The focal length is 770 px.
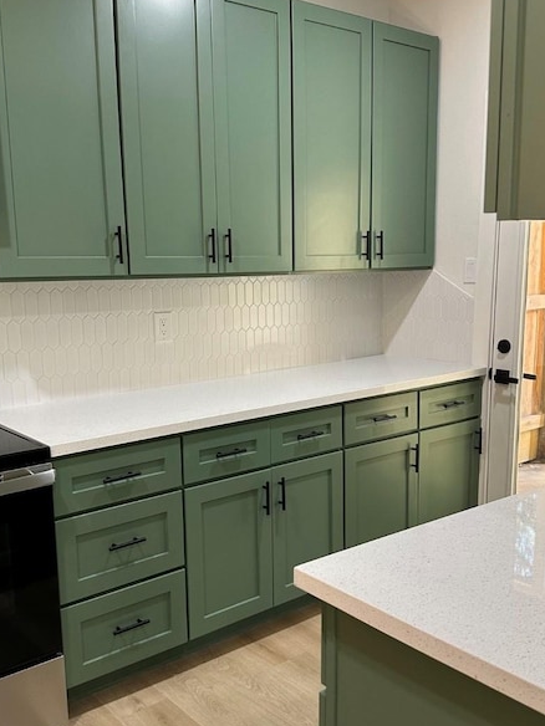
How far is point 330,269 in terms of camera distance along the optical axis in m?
3.30

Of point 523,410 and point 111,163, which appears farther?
point 523,410

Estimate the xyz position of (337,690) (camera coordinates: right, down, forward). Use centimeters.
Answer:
(12, 58, 134)

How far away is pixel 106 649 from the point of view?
2.46 meters

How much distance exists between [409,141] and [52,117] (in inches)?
67.6

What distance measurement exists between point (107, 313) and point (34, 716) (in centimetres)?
144

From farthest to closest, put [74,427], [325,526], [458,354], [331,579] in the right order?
[458,354]
[325,526]
[74,427]
[331,579]

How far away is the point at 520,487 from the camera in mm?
3481

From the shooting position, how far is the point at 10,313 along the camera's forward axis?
8.95 feet

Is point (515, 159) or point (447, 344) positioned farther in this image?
point (447, 344)

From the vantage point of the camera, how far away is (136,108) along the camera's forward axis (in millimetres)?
2632

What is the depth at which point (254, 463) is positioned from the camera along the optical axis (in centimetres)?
275

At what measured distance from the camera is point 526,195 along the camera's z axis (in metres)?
1.04

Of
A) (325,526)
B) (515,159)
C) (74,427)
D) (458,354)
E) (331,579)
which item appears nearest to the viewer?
(515,159)

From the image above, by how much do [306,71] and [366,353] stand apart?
4.64ft

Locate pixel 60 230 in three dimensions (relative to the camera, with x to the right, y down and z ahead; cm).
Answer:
(-68, -43, 249)

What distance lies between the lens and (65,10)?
2.45 metres

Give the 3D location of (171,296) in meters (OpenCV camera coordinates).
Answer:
(-0.41, -0.27, 3.14)

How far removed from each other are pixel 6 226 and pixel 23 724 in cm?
151

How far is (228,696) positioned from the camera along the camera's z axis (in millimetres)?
2528

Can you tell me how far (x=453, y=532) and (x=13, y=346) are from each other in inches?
71.6

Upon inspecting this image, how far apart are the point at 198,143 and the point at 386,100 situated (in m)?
1.04
